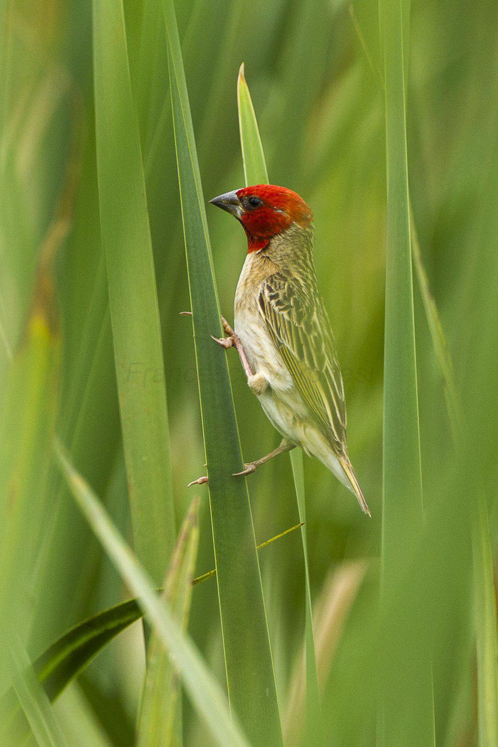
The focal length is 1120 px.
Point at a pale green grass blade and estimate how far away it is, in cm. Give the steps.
Pixel: (250, 135)
Edge pixels: (243, 62), (257, 183)
Size in pixels = √((257 - 243)² + (183 - 62)²) = 122 px
Real size ≈ 3.3 cm
Distance = focal length · real size / size in pixels = 1120 · 3.3 / 122 = 30.3 cm
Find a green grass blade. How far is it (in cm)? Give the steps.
Pixel: (257, 178)
Edge pixels: (242, 68), (315, 742)
Size in pixels = √((315 - 242)² + (742 - 68)²) = 678 px
Real size ≈ 18.3 cm
Distance = focal length · real size / size in pixels = 1120 · 18.3 / 678 = 30.2 cm
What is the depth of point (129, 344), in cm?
27.5
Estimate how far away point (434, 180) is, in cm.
37.5
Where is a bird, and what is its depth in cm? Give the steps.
Pixel: (288, 329)
Edge pixels: (254, 186), (369, 515)
Size in pixels = √((369 - 254)² + (515 - 186)²) = 349 px
Real size ≈ 11.0 cm
Distance = focal length · real size / size in pixels = 1120 · 11.0 / 349 = 35.3 cm
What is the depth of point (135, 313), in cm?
27.6
